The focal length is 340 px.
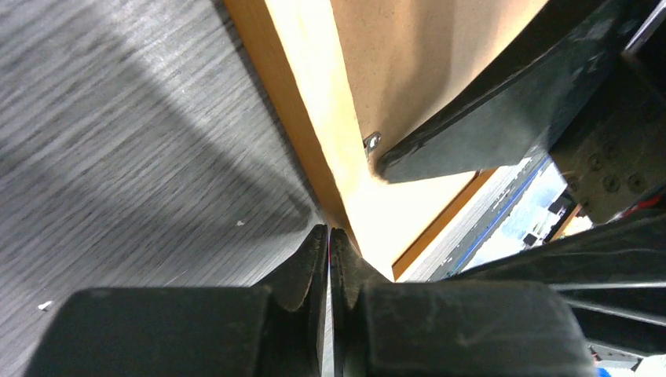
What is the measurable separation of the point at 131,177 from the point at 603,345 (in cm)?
14.9

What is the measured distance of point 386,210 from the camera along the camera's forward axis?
178mm

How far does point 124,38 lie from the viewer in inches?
2.66

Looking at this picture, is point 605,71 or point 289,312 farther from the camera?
point 605,71

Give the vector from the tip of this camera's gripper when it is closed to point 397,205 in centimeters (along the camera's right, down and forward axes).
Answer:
(3.7, -1.0, 3.6)

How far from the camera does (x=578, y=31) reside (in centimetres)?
9.8

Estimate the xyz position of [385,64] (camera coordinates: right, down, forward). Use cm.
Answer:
(1.8, -4.5, 11.9)

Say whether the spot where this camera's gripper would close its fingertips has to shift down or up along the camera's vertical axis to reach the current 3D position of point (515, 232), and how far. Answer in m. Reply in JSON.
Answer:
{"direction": "down", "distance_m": 0.067}

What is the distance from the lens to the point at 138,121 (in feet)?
0.26

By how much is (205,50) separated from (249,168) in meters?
0.04

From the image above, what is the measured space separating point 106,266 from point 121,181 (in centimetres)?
2.7

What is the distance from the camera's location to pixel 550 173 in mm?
566

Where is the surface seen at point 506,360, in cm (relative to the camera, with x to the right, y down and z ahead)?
(1.5, 1.5, 2.9)

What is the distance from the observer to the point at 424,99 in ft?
0.49

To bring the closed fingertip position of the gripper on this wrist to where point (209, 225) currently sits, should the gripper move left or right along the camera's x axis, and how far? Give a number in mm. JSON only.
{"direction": "left", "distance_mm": 38}

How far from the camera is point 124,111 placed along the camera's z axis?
0.07m

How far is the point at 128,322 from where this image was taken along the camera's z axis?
0.103ft

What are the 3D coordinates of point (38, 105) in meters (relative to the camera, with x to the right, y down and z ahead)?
(-0.056, -0.016, 0.064)

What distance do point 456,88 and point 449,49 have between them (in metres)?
0.03

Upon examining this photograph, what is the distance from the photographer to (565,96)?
0.12 meters

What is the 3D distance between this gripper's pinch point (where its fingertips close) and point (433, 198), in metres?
0.10

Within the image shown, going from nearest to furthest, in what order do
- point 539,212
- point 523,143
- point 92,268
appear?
point 92,268
point 523,143
point 539,212

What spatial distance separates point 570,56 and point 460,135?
0.04 m

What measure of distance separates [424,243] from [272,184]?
0.15m

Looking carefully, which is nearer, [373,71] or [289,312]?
[289,312]

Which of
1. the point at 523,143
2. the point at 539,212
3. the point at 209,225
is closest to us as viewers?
the point at 209,225
